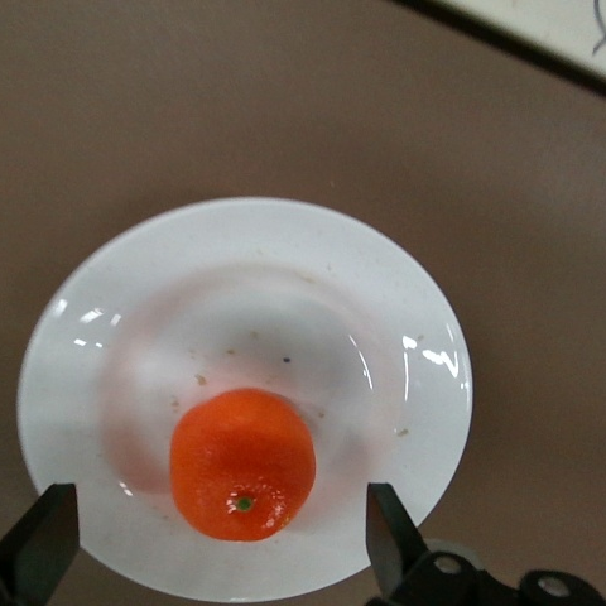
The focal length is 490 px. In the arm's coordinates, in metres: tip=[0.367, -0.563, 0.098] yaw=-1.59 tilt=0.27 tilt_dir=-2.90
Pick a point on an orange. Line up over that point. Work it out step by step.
Orange: pixel (243, 451)
Spot straight below the gripper: (220, 358)
Gap right in the image ≈ 0.008 m
Gap up in the image ≈ -0.021 m
Image right, in the arm's axes = (cos(yaw), sin(yaw)) = (cos(-1.59), sin(-1.59)) = (-0.019, -1.000)
Image up, in the arm's axes = (-sin(yaw), cos(yaw)) = (1.000, -0.019)
Move = gap right × image right + gap up × image up = 0.008 × (-0.019, -1.000) + (-0.021) × (1.000, -0.019) = (-0.021, -0.008) m
Target = tip + move = (0.367, -0.563) + (-0.021, -0.008) = (0.346, -0.571) m
Distance to move = √((-0.021)² + (-0.008)²) = 0.022 m
Already lined up (within 0.02 m)? 0.022 ≥ 0.02, so no
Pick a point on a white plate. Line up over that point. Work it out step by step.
White plate: pixel (282, 297)
Spot straight below the gripper: (220, 358)
Gap right in the image ≈ 0.033 m
Gap up in the image ≈ 0.034 m
Image right, in the arm's axes = (cos(yaw), sin(yaw)) = (cos(-1.59), sin(-1.59)) = (-0.019, -1.000)
Image up, in the arm's axes = (-sin(yaw), cos(yaw)) = (1.000, -0.019)
Move = gap right × image right + gap up × image up = 0.033 × (-0.019, -1.000) + 0.034 × (1.000, -0.019) = (0.033, -0.034) m
Target = tip + move = (0.367, -0.563) + (0.033, -0.034) = (0.400, -0.597) m
Distance to move = √(0.033² + (-0.034)²) = 0.047 m
Already lined up (within 0.02 m)? 0.047 ≥ 0.02, so no
